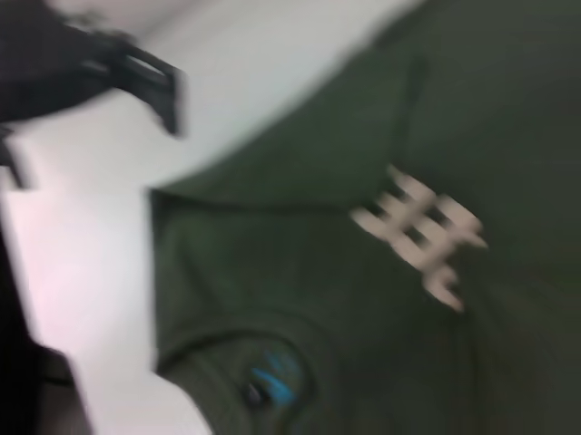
The range from the camera to the shirt at pixel [381, 300] is 37 cm.
The surface at [359, 221] lies at a distance from the shirt at pixel [381, 300] of about 8 cm.
As the crow flies, the surface at [288, 301] to the surface at [550, 53] is 30 cm.
Ranking the surface at [303, 151] and the surface at [288, 301] by depth, the farther comes out as the surface at [303, 151].
The picture puts the surface at [398, 206] at a depth of 42 cm.
By my estimate, the surface at [414, 200] is 42 cm from the camera.
The depth of the surface at [465, 111] is 46 cm.
Relative to the camera, the surface at [550, 53] sits at a depth of 46 cm.
